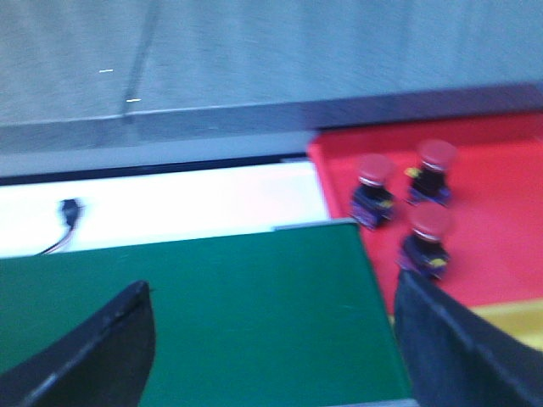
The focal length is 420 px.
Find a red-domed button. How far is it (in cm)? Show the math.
Location: (430, 218)
Opposite edges: (414, 208), (446, 232)
Span in pixels = √((446 − 414)² + (232 − 208)²) = 40 px
Real span ≈ 3.3 cm
Depth = focal length × real span ÷ span in pixels = 420 × 3.3 ÷ 40 = 34.6 cm
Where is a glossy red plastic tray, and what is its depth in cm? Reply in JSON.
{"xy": [495, 241], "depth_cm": 43.2}
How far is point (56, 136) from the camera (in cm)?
47.5
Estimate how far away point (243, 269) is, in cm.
34.0
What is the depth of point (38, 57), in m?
0.57
